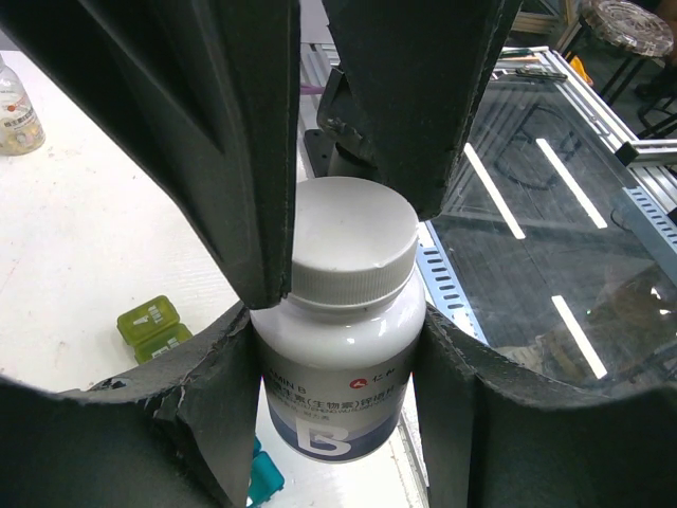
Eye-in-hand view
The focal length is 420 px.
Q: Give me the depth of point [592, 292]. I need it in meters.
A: It's about 0.467 m away.
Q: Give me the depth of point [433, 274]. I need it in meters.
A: It's about 0.433 m away.
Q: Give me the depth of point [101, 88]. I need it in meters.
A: It's about 0.077 m away.
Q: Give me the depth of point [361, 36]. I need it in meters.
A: It's about 0.110 m away.
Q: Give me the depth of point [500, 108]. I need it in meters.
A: It's about 0.652 m away.
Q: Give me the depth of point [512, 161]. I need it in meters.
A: It's about 0.578 m away.
